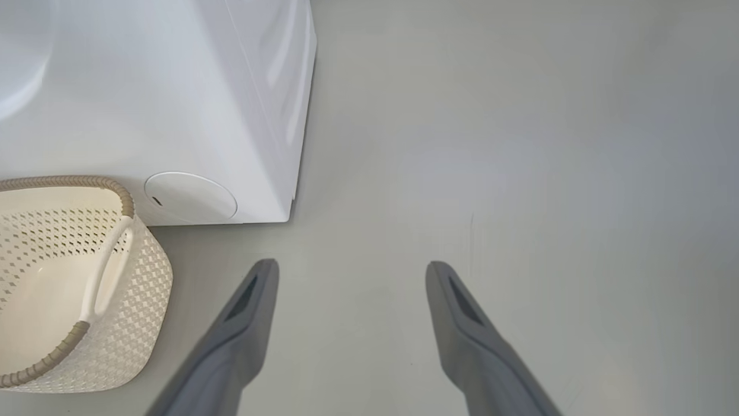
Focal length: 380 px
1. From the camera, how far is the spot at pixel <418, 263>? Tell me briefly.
The depth of the spot at pixel <418, 263> is 17 inches.
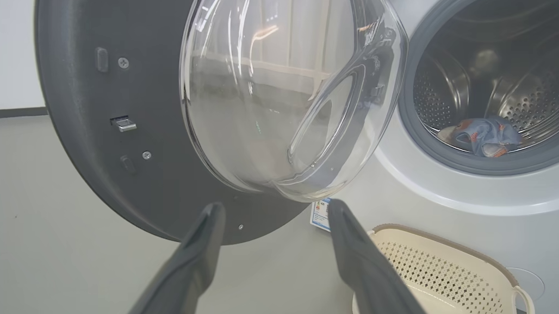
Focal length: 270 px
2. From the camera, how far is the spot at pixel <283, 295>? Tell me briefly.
The depth of the spot at pixel <283, 295> is 23 inches.
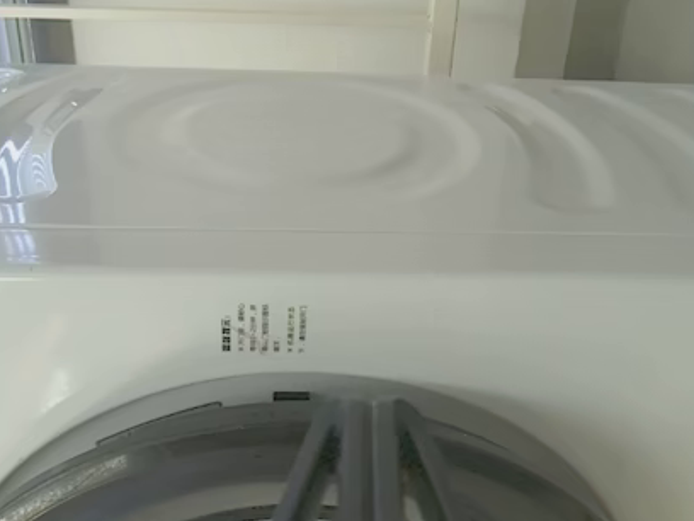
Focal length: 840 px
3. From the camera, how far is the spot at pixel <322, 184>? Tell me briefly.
The depth of the spot at pixel <322, 184> is 20 inches.
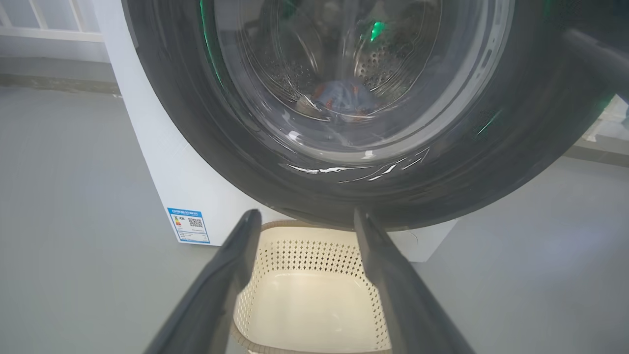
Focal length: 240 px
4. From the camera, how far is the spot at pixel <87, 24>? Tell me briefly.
The depth of the spot at pixel <87, 24> is 32 inches.
